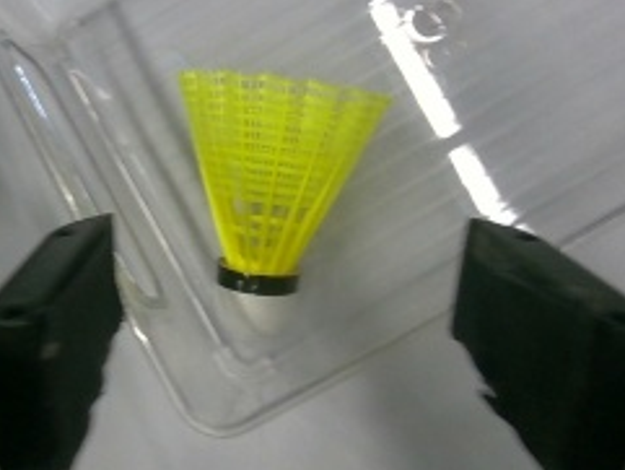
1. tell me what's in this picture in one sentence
a yellow shuttlecock with a white tip is lying in a clear plastic tray, with two dark gripper jaws at the sides of the view.
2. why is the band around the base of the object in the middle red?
it isn't red, it's black
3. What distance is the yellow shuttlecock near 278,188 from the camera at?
approx. 16.4cm
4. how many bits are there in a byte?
eight bits
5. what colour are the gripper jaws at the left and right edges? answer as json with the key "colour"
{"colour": "black"}
